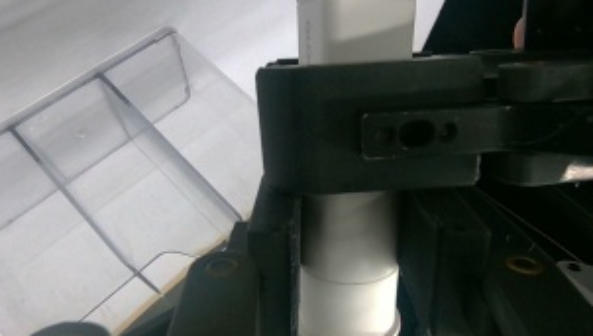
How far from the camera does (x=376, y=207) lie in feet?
0.29

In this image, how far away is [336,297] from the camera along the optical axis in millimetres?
89

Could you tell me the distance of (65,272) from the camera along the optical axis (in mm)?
149

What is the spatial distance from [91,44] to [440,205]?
162 mm

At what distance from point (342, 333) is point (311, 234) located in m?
0.02

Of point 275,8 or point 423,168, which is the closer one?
point 423,168

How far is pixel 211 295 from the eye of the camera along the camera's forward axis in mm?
65

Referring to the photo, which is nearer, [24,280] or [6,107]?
[24,280]

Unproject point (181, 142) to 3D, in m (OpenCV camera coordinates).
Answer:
(-0.047, -0.010, 0.176)

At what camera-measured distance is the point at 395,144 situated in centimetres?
6.1

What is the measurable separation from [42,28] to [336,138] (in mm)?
145

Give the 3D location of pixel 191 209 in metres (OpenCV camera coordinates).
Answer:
(-0.039, 0.016, 0.162)

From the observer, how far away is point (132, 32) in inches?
7.53

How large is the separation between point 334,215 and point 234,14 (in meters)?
0.18

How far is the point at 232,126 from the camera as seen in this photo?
0.597ft

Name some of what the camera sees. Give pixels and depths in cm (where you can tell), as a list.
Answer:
- tube (348, 272): 9.0 cm
- box (63, 195)

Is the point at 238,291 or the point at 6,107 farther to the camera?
the point at 6,107

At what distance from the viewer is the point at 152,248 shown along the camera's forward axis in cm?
15.4
